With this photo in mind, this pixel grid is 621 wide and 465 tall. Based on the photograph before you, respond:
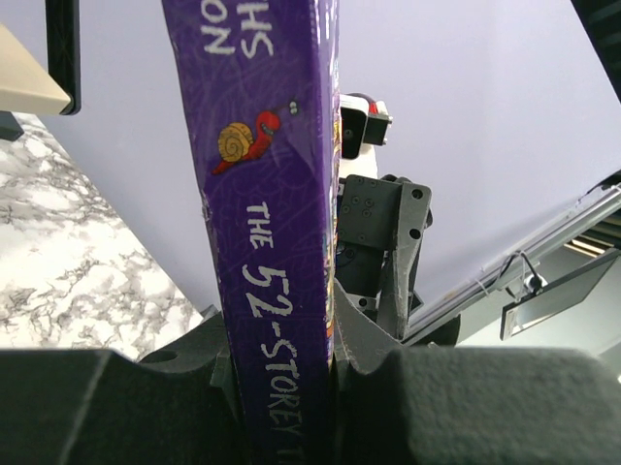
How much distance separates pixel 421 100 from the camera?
733 millimetres

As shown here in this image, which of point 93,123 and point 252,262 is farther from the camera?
point 93,123

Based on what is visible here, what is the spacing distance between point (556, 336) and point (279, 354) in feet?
10.900

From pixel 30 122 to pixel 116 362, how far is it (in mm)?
854

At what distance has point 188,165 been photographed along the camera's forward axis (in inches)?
30.50

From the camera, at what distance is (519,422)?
30 millimetres

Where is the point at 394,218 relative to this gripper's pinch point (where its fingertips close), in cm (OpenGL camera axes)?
(6.5, 3.2, -12.4)

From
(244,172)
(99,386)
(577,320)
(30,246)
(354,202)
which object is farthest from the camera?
(577,320)

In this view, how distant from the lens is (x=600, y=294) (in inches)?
111.37

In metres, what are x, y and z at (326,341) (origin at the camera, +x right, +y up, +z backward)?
(0.002, -0.020, -0.074)

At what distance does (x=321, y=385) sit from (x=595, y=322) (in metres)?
3.413

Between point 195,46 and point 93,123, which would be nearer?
point 195,46

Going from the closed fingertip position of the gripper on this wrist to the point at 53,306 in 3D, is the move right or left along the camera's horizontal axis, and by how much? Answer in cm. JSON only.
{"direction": "left", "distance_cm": 33.1}

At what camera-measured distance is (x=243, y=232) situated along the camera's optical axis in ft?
0.213

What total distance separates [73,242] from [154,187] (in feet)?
0.731

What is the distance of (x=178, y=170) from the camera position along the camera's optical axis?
0.776 m

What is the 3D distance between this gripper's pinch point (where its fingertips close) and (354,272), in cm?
14.3

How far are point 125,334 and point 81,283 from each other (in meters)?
0.100

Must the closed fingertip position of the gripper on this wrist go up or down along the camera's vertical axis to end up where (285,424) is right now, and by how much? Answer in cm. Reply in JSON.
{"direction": "down", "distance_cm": 2.3}

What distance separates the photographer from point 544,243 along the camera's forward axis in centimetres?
77.9

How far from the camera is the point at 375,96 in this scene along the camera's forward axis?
28.79 inches

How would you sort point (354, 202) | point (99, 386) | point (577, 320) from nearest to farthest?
point (99, 386)
point (354, 202)
point (577, 320)

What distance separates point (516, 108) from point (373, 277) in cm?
64.0

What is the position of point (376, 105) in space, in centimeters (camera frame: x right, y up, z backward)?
(4.8, 10.0, -28.7)

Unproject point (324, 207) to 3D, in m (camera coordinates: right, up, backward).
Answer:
(0.002, 0.005, -0.063)

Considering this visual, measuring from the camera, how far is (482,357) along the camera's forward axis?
33 millimetres

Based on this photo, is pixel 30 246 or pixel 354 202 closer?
pixel 354 202
